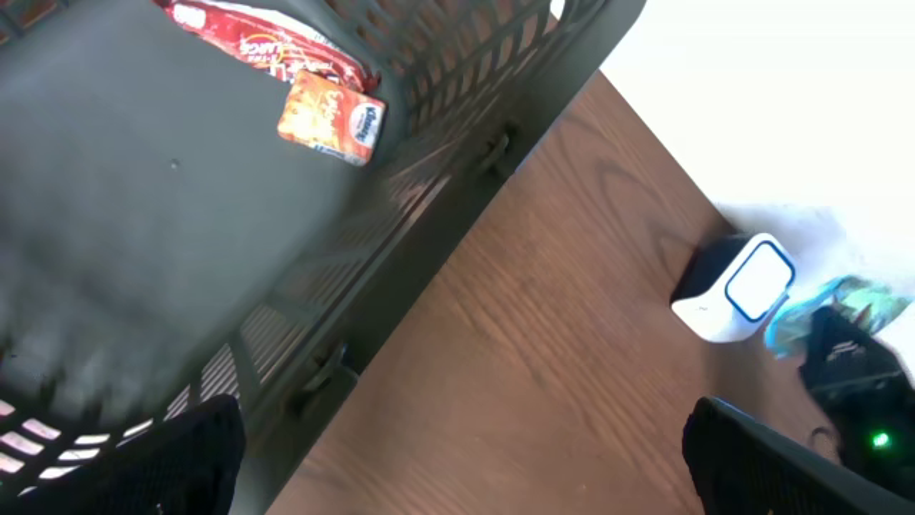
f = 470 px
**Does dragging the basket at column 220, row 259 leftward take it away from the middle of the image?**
Yes

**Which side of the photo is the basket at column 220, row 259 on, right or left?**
Left

